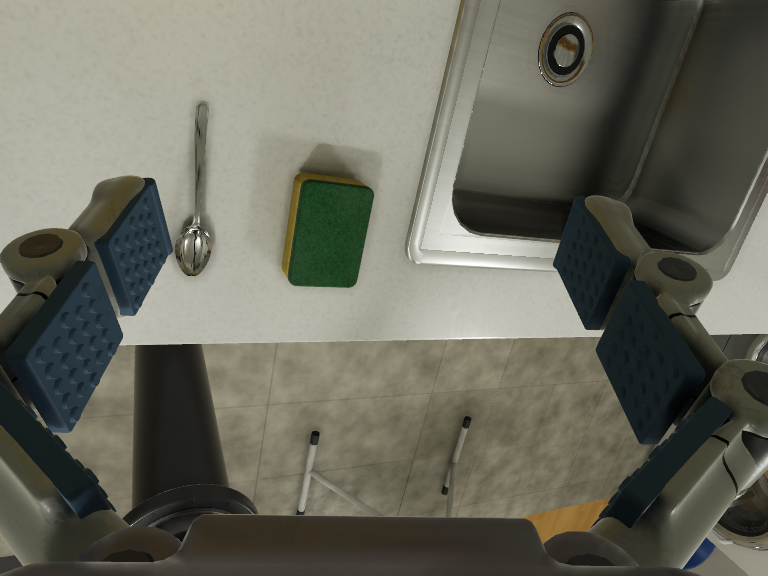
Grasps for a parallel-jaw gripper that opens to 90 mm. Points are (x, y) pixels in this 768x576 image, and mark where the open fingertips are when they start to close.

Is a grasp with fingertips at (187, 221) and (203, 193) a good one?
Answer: No

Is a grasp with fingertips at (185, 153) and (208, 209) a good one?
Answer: No

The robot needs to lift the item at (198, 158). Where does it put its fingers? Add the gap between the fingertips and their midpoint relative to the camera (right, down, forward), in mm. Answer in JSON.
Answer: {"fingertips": [[178, 206], [212, 207]], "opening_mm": 27, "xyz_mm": [-154, -66, 420]}

